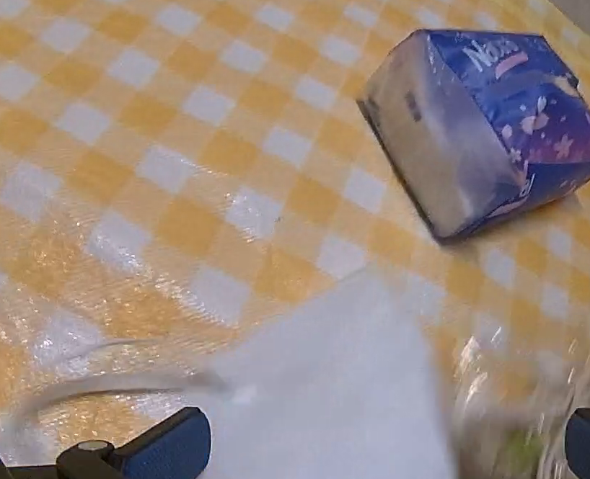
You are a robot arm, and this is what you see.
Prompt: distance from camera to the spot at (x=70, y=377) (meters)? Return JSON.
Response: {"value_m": 0.160}

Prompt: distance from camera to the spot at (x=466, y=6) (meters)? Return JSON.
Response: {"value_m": 0.349}

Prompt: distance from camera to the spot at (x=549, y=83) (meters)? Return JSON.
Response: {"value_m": 0.225}

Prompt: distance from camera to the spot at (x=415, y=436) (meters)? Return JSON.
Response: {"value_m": 0.185}

